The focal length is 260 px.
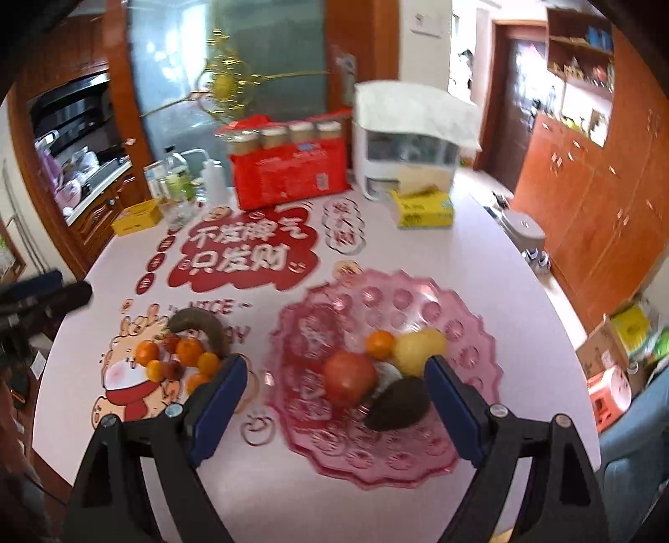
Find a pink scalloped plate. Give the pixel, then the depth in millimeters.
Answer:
(418, 300), 347 millimeters

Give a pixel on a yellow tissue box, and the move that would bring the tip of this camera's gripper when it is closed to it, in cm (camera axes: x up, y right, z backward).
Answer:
(425, 208), offset (20.6, 19.2, -37.7)

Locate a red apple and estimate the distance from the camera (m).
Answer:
(349, 379), 0.259 m

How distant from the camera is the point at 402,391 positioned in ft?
0.83

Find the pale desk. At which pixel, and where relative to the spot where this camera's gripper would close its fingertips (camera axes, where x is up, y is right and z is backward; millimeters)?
(376, 259), offset (90, 77, -346)

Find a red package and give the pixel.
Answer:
[293,175]

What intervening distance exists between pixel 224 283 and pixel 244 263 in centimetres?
6.0

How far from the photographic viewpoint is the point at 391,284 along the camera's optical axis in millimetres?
355

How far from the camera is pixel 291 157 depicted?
0.54 metres

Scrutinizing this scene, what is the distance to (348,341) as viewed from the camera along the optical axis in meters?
0.35

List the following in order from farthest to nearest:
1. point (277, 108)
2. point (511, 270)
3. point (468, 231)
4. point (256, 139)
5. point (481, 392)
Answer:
point (277, 108)
point (468, 231)
point (256, 139)
point (511, 270)
point (481, 392)

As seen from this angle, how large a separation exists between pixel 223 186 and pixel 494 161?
320.4 cm

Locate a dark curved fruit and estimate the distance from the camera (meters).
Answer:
(197, 323), 0.356 meters

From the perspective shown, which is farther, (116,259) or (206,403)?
(116,259)

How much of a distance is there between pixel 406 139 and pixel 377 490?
647 millimetres

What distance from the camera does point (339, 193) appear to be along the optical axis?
0.65 m

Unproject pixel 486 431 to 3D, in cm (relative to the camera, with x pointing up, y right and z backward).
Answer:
(-4.7, 4.9, -6.3)

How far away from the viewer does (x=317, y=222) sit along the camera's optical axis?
0.56m

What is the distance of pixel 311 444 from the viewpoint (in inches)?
8.47

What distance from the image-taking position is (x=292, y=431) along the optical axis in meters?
0.22

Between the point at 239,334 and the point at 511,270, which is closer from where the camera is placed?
the point at 239,334

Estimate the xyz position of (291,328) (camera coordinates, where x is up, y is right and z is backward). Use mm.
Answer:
(-61, -65, -376)

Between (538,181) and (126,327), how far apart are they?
8.043 feet
